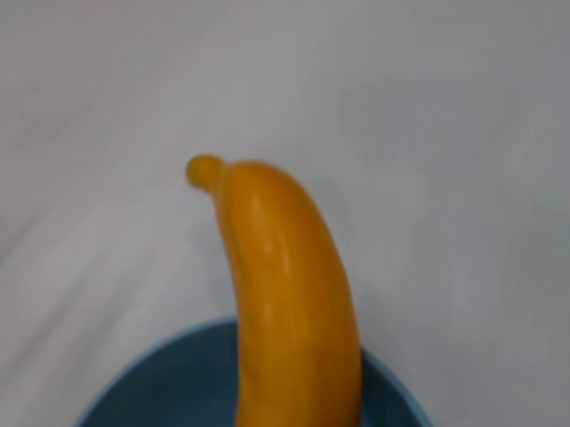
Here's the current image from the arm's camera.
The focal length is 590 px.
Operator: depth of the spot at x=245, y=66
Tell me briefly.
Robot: Depth: 410 mm.
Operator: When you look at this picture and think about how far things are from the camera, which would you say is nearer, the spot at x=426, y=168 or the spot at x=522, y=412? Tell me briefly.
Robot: The spot at x=522, y=412 is nearer the lens.
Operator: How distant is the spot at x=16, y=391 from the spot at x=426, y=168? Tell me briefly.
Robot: 251 mm or so.
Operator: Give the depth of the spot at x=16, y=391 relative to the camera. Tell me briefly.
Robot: It's roughly 320 mm from the lens.
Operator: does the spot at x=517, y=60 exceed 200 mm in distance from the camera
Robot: yes
